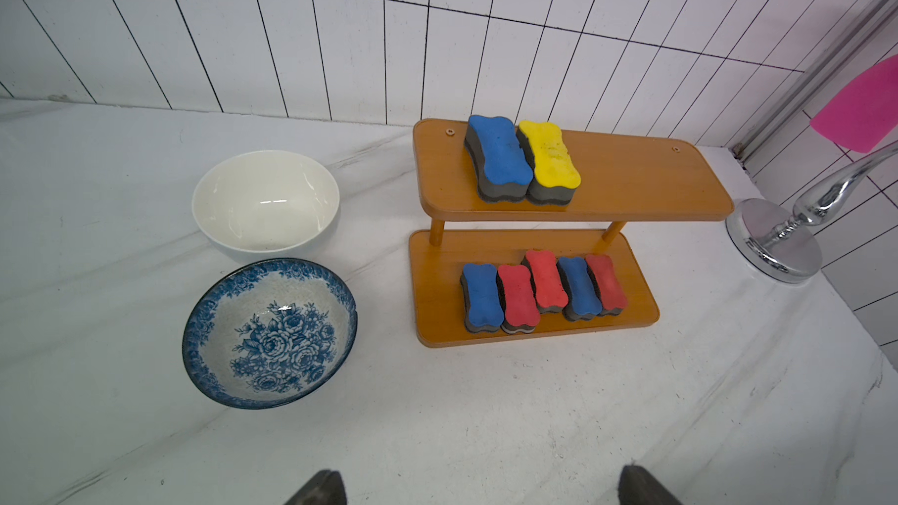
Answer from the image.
With respect to the gripper tips, the lateral displacement of the white bowl at (265, 201) is 21 centimetres to the left.
In the gripper's forward direction, the gap from the tips to the blue patterned bowl at (272, 324) measures 19 centimetres.
Measured against the claw, the yellow eraser at (555, 172) lies right.
The forward offset of the white bowl at (265, 201) from the gripper's fingertips along the gripper's pointing direction is 28 centimetres.
The forward offset of the blue eraser at (585, 306) from the gripper's fingertips along the gripper's pointing direction is 25 centimetres.
In the camera picture, the jaws need to travel toward the white bowl at (265, 201) by going up.
